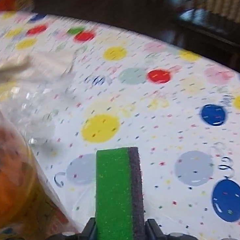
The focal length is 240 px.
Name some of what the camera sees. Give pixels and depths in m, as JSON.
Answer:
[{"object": "sponge", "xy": [115, 216], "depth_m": 0.123}, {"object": "white cloth", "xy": [30, 68], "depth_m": 0.359}]

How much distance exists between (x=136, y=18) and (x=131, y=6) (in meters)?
0.342

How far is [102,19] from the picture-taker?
221.4cm

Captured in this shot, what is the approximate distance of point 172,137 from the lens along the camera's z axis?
0.979 feet

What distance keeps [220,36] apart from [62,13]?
5.649ft

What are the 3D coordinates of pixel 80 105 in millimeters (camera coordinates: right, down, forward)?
(-54, -21, 334)

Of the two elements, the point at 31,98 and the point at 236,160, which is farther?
the point at 31,98

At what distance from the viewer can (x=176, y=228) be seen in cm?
21.9

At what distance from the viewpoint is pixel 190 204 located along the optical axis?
23.7 centimetres

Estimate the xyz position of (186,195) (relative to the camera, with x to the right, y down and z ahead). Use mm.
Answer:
(71, 79, 245)

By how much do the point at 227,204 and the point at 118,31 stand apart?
1.279 feet

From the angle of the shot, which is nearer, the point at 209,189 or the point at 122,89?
the point at 209,189

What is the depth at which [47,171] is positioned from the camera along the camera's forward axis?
0.862 ft

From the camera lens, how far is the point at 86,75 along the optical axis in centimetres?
38.1

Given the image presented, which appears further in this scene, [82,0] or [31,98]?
[82,0]

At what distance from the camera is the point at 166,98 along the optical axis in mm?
346

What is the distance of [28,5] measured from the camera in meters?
2.363
